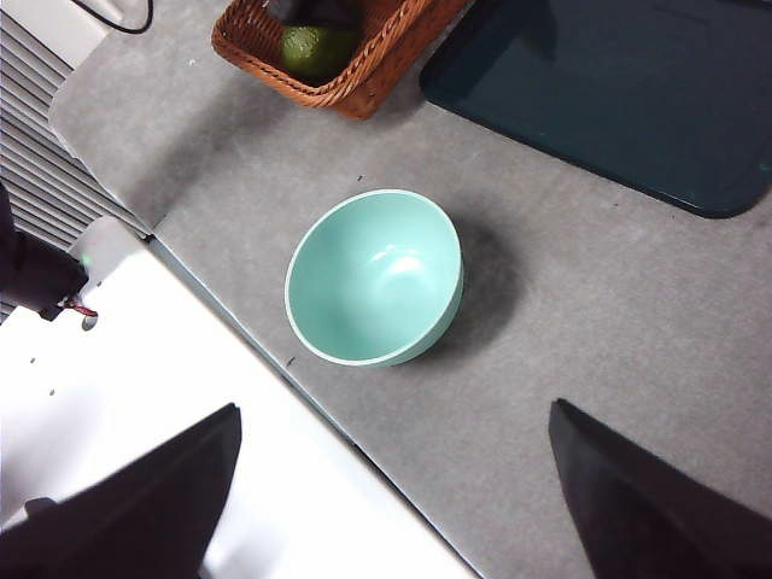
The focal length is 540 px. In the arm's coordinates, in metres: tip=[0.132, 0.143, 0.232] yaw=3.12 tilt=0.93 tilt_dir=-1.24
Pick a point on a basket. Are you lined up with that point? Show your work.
Basket: pixel (363, 75)
Spot straight below the gripper: (556, 510)
Gap right in the picture ≈ -0.090 m
Gap up in the picture ≈ 0.291 m
Picture right, in the arm's axes = (cos(yaw), sin(yaw)) = (cos(3.12), sin(3.12)) = (-1.000, 0.022)
Picture up, in the arm's axes = (-sin(yaw), cos(yaw)) = (-0.022, -1.000)
Move = gap right × picture right + gap up × picture up = -0.090 × (-1.000, 0.022) + 0.291 × (-0.022, -1.000) = (0.084, -0.293) m
Goal = tip + move = (0.132, 0.143) + (0.084, -0.293) = (0.216, -0.150) m
Distance to move = √(0.084² + (-0.293)²) = 0.305 m
Lined up (within 0.02 m)? 0.305 ≥ 0.02, so no
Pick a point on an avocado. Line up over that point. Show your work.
Avocado: pixel (311, 50)
Spot straight below the gripper: (556, 510)
Gap right in the picture ≈ -0.147 m
Gap up in the picture ≈ 0.356 m
Picture right, in the arm's axes = (cos(yaw), sin(yaw)) = (cos(3.12), sin(3.12)) = (-1.000, 0.022)
Picture up, in the arm's axes = (-sin(yaw), cos(yaw)) = (-0.022, -1.000)
Move = gap right × picture right + gap up × picture up = -0.147 × (-1.000, 0.022) + 0.356 × (-0.022, -1.000) = (0.139, -0.359) m
Goal = tip + move = (0.132, 0.143) + (0.139, -0.359) = (0.271, -0.216) m
Distance to move = √(0.139² + (-0.359)²) = 0.385 m
Lined up before the move (within 0.02 m)? 0.385 ≥ 0.02, so no
